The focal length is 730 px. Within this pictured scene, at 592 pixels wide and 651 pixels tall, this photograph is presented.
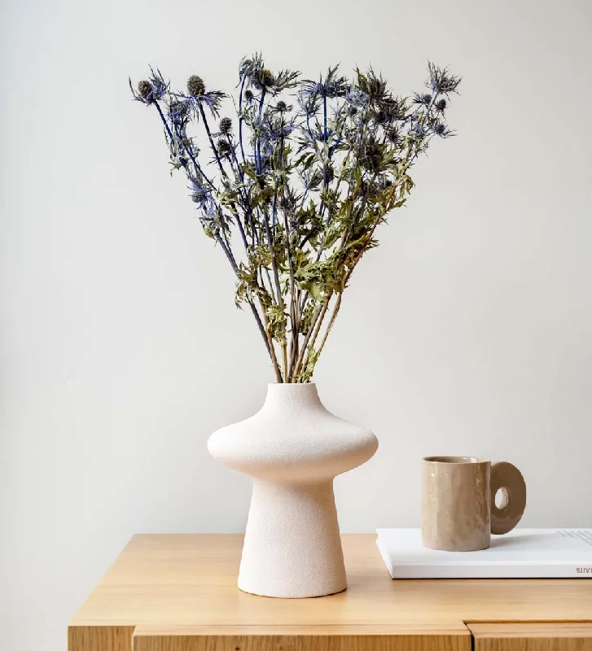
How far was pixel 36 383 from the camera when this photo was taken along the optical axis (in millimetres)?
1266

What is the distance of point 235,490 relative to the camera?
4.18ft

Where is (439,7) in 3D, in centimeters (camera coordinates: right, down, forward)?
(25, -56, 130)

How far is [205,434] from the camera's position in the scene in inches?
50.1

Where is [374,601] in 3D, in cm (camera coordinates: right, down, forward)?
(9, 32, 86)

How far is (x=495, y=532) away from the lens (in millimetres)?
1084

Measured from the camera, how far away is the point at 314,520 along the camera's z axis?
0.88 m

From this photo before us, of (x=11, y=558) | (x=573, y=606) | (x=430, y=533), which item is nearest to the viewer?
(x=573, y=606)

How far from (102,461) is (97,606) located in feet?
1.46

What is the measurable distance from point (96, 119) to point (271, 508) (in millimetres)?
775

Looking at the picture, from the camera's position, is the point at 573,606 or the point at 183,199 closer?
the point at 573,606

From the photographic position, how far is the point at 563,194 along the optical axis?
130 centimetres

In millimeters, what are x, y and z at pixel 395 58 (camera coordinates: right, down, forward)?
(175, -471, 1291)

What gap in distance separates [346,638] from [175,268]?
72 centimetres

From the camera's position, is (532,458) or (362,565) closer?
(362,565)

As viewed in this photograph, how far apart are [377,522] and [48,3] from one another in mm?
1074

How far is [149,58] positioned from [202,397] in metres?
0.60

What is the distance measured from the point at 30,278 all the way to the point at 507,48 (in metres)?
0.93

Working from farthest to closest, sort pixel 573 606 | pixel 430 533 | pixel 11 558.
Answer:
pixel 11 558 > pixel 430 533 > pixel 573 606

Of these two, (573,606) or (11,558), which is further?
(11,558)

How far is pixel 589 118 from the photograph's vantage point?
1302 mm

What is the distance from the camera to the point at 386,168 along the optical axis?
875mm

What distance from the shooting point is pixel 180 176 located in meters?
1.29
